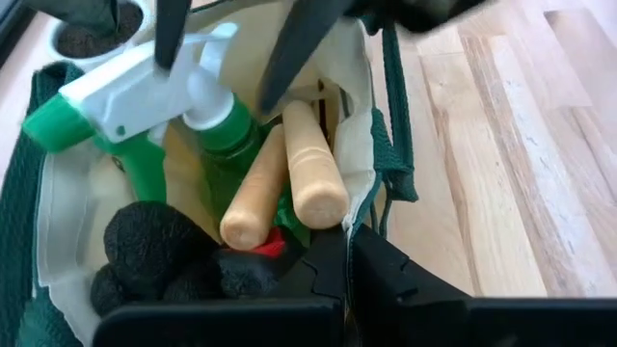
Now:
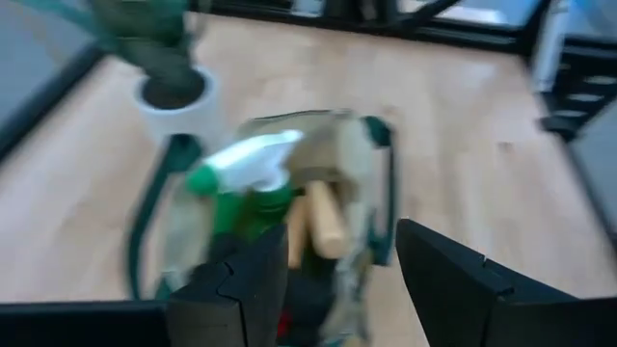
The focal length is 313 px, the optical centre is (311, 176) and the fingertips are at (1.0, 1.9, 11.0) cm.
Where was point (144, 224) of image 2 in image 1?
[33, 204]
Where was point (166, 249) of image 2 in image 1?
[44, 244]
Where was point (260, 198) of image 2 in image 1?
[204, 138]
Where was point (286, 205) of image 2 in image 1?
[256, 142]
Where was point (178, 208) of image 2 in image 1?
[61, 175]
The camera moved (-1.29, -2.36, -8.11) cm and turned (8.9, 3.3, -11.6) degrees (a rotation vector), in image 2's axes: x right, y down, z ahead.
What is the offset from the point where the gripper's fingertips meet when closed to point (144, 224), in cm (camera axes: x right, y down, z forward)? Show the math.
Match in image 1: (33, 204)
Lens distortion: small
Corrected for the turn = (33, 204) rotated by (-8.9, -3.3, 11.6) degrees = (-10, 194)
Parallax in x = -10 - 144 = -154 px
Pixels from centre = -10 - 311 = -321 px
Depth = (focal length * move right - pixels from centre * move ahead) / parallax = (313 * (-1.29) - (-321) * (-8.11)) / (-154) = (-403.77 - 2603.31) / (-154) = -3007.08 / (-154) = 19.5 cm
Right of the camera = (x - centre x) * depth / focal length = (144 - 311) * 19.5 / 313 = -10.4 cm
Down from the camera = (y - centre y) * depth / focal length = (224 - 176) * 19.5 / 313 = 3.0 cm
Offset = (right, down, depth) - fingertips = (-10.4, 3.0, 19.5) - (1.0, 1.9, 11.0) = (-11.4, 1.1, 8.5) cm
Is that point where the fingertips would close? no
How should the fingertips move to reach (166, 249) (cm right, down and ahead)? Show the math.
Match in image 1: (44, 244)
Lens distortion: small
Corrected for the turn = (44, 244) rotated by (-8.9, -3.3, 11.6) degrees = (-13, 239)
Parallax in x = -13 - 166 = -179 px
Pixels from centre = -13 - 311 = -324 px
Depth = (focal length * move right - pixels from centre * move ahead) / parallax = (313 * (-1.29) - (-324) * (-8.11)) / (-179) = (-403.77 - 2627.64) / (-179) = -3031.41 / (-179) = 16.9 cm
Right of the camera = (x - centre x) * depth / focal length = (166 - 311) * 16.9 / 313 = -7.8 cm
Down from the camera = (y - centre y) * depth / focal length = (249 - 176) * 16.9 / 313 = 3.9 cm
Offset = (right, down, depth) - fingertips = (-7.8, 3.9, 16.9) - (1.0, 1.9, 11.0) = (-8.8, 2.0, 5.9) cm
Is that point where the fingertips would close? no
